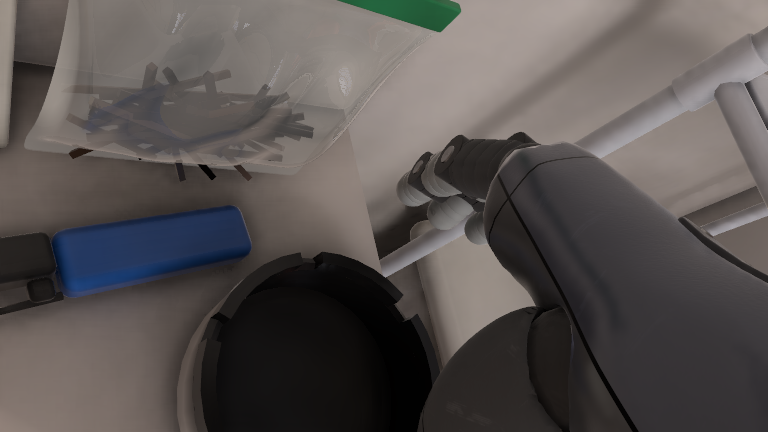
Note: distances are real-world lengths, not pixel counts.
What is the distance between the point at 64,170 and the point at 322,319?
0.121m

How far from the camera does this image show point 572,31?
0.340 m

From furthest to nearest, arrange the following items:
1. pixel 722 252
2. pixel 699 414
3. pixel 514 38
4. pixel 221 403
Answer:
pixel 514 38 → pixel 221 403 → pixel 722 252 → pixel 699 414

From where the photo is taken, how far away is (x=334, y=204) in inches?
11.55

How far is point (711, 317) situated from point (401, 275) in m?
0.496

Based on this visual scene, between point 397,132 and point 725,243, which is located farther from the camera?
point 725,243

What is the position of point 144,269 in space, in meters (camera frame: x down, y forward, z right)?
(0.020, 0.211, -0.088)

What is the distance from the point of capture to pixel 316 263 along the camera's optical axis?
236 millimetres

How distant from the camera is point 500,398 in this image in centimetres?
9.6

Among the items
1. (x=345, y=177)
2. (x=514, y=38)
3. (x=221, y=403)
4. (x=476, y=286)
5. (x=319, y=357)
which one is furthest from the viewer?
(x=476, y=286)

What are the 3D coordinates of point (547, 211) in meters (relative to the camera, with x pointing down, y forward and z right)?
(-0.001, 0.113, 0.032)

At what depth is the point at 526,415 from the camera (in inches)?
3.68

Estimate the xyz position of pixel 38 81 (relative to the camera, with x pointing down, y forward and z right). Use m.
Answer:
(-0.055, 0.232, -0.140)

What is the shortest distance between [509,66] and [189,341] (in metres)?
0.252

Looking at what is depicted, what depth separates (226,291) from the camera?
242 mm

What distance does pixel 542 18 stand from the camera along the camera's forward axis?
0.320 metres

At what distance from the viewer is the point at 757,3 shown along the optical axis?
1.174 ft

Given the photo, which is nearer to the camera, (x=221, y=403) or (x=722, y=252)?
(x=722, y=252)

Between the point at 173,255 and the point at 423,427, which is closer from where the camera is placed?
the point at 423,427

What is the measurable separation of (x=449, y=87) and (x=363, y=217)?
120mm

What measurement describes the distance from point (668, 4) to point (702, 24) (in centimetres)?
4.8

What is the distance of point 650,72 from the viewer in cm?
41.3

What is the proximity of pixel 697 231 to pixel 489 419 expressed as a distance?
0.049 m
